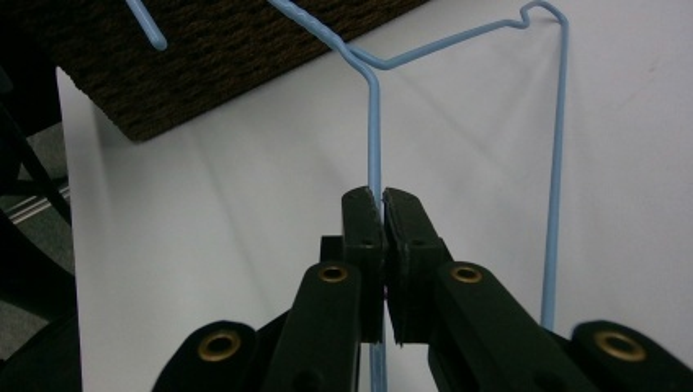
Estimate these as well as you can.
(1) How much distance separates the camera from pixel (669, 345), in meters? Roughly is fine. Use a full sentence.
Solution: In camera coordinates, pixel (669, 345) has a depth of 0.16 meters.
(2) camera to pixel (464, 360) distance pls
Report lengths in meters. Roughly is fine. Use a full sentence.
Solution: Pixel (464, 360) is at a depth of 0.06 meters.
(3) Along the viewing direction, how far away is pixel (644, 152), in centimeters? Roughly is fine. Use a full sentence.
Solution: Along the camera's viewing axis, pixel (644, 152) is 20 centimeters out.
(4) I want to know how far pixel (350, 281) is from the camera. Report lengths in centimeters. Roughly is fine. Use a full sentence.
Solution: The range from the camera to pixel (350, 281) is 7 centimeters.
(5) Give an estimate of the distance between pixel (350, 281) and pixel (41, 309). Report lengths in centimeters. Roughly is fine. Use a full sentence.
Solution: The actual distance between pixel (350, 281) and pixel (41, 309) is close to 53 centimeters.
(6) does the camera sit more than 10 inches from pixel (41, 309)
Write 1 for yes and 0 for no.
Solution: 1
